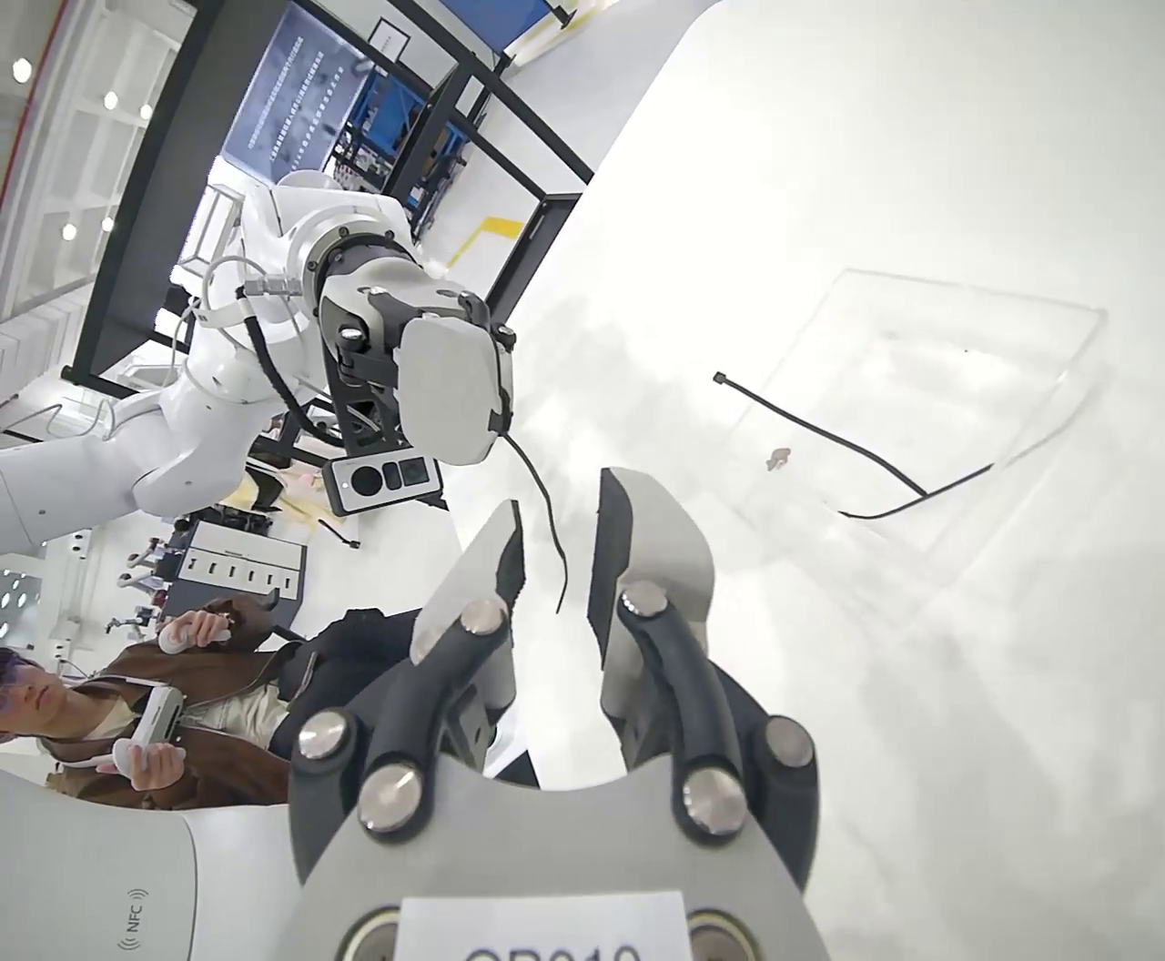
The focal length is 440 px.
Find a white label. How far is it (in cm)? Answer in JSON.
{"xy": [546, 929], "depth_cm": 4.4}
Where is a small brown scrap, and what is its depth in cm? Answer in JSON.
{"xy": [777, 459], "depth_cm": 23.2}
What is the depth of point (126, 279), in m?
0.60
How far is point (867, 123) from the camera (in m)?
0.25
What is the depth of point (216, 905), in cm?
28.4
